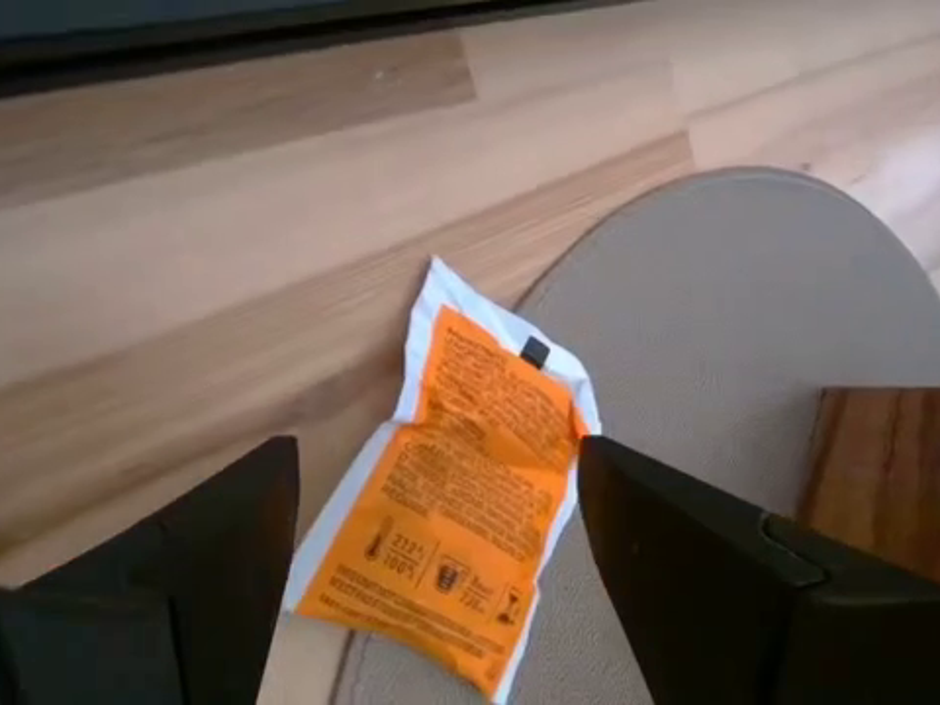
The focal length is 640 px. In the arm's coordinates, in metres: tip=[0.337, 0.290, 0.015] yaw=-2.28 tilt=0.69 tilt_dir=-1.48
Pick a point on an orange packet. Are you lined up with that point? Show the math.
Orange packet: pixel (463, 496)
Where the gripper would land, going straight down: (399, 465)
Gap right in the picture ≈ 0.014 m
Gap up in the picture ≈ -0.006 m
Picture right, in the arm's axes = (cos(yaw), sin(yaw)) = (cos(-2.28), sin(-2.28)) = (-0.651, -0.759)
Picture up, in the arm's axes = (-sin(yaw), cos(yaw)) = (0.759, -0.651)
Move = gap right × picture right + gap up × picture up = 0.014 × (-0.651, -0.759) + (-0.006) × (0.759, -0.651) = (-0.014, -0.007) m
Target = tip + move = (0.337, 0.290) + (-0.014, -0.007) = (0.323, 0.283) m
Distance to move = √((-0.014)² + (-0.007)²) = 0.016 m
Lined up (within 0.02 m)? 0.016 < 0.02, so yes
